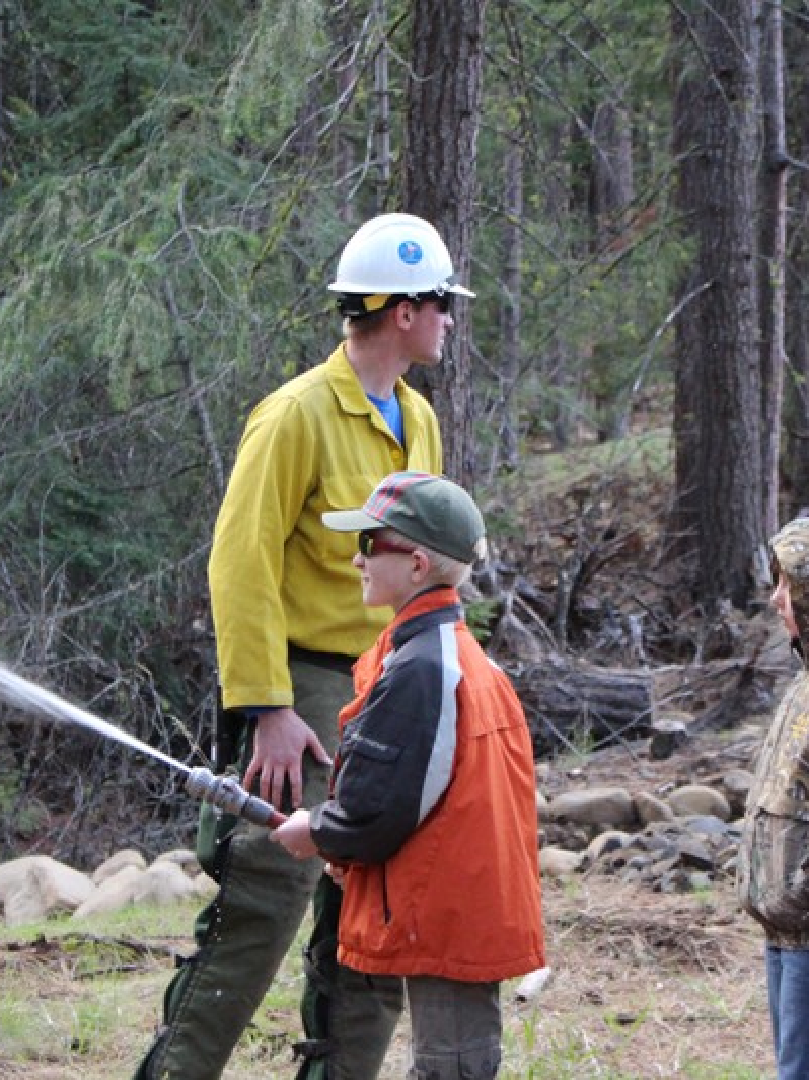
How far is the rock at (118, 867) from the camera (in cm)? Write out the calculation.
Edge pixels: (91, 876), (143, 854)
True size: about 30.5 cm
Size in the image = sqrt((143 - 91)^2 + (876 - 854)^2) = 56 px
Focal length: about 1750 px
Distance = focal length * true size / size in the image = 1750 * 30.5 / 56 = 953.1 cm
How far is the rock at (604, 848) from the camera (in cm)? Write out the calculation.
Edge pixels: (583, 857), (631, 833)
True size: about 26.3 cm
Size in the image = sqrt((631 - 583)^2 + (857 - 833)^2) = 54 px
Distance = focal length * true size / size in the image = 1750 * 26.3 / 54 = 852.3 cm
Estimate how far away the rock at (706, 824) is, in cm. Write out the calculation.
Edge pixels: (682, 822), (730, 826)
True size: about 23.7 cm
Size in the image = sqrt((730 - 682)^2 + (826 - 822)^2) = 48 px
Distance = focal length * true size / size in the image = 1750 * 23.7 / 48 = 864.1 cm
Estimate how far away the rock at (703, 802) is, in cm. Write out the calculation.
Edge pixels: (665, 798), (730, 805)
True size: about 34.3 cm
Size in the image = sqrt((730 - 665)^2 + (805 - 798)^2) = 65 px
Distance = focal length * true size / size in the image = 1750 * 34.3 / 65 = 923.5 cm
